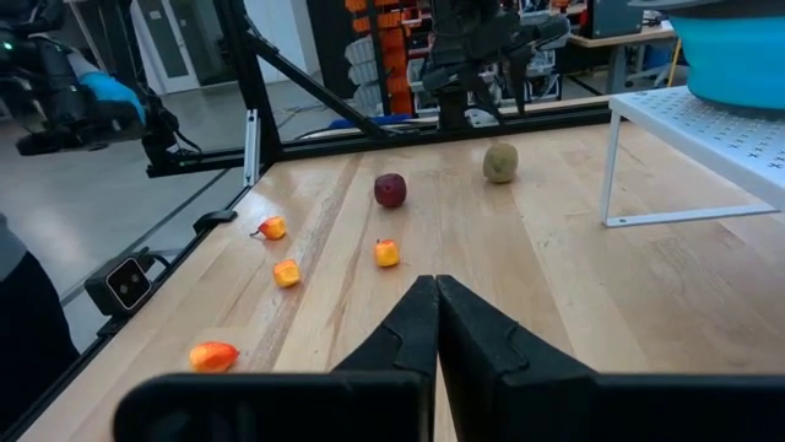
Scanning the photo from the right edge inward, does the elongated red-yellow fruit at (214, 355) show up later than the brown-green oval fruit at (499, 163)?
Yes

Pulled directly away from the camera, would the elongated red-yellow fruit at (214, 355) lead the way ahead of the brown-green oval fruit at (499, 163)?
No

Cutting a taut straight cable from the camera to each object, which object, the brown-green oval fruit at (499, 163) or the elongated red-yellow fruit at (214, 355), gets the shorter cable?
The elongated red-yellow fruit

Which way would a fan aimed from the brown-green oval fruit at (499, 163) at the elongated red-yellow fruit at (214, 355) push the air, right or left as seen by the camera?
Left

